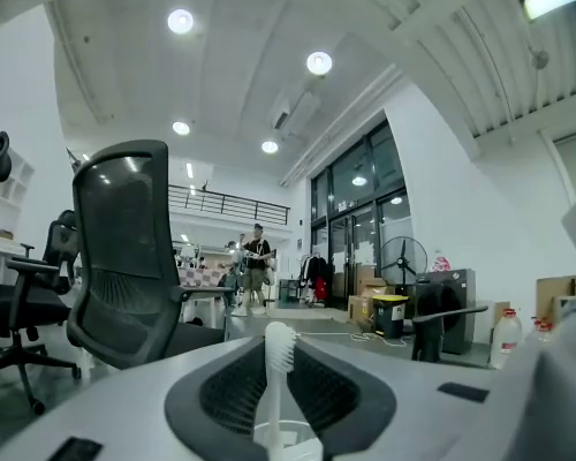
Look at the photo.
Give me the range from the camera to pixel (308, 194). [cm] 656.8
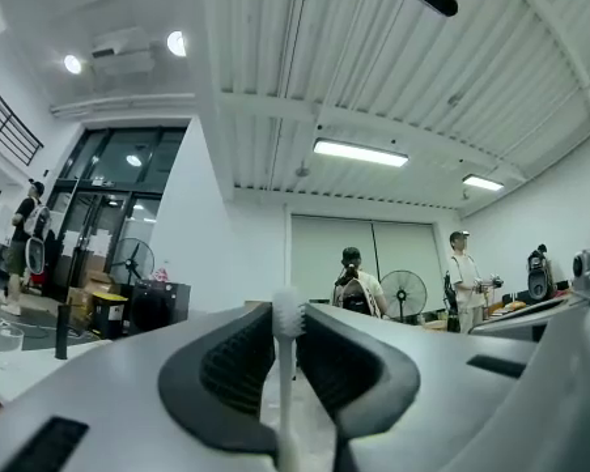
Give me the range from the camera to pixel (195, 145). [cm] 372.7
